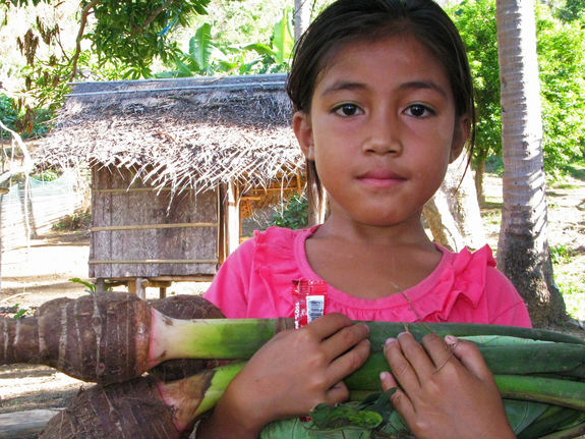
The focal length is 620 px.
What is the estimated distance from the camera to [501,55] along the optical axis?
18.8 ft

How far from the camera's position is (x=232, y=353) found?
117cm

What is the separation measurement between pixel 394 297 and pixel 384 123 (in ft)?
1.29

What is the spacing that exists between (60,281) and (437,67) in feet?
44.2

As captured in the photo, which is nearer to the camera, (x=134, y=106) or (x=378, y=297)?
(x=378, y=297)

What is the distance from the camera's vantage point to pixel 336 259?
150 cm

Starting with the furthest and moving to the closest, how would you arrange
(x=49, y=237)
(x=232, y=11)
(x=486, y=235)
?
(x=232, y=11)
(x=49, y=237)
(x=486, y=235)

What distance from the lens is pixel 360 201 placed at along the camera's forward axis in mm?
1373

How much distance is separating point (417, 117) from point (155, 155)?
6343mm

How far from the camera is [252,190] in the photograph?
30.3 ft

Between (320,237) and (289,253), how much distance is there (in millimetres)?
108

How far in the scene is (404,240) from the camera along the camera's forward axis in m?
1.51

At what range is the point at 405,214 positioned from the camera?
54.7 inches

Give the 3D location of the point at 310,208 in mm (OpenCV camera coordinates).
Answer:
(216, -133, 7326)

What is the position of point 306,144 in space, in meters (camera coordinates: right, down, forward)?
(0.04, -0.19, 1.59)

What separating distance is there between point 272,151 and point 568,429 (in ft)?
19.9

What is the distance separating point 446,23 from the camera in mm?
1511

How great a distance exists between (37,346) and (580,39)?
1723 cm

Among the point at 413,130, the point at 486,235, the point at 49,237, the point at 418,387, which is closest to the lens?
the point at 418,387

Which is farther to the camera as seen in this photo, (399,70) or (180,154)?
(180,154)

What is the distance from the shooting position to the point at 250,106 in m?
7.83

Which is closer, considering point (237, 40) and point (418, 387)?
point (418, 387)

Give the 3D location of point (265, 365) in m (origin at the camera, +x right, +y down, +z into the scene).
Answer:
(-0.05, 0.27, 1.14)
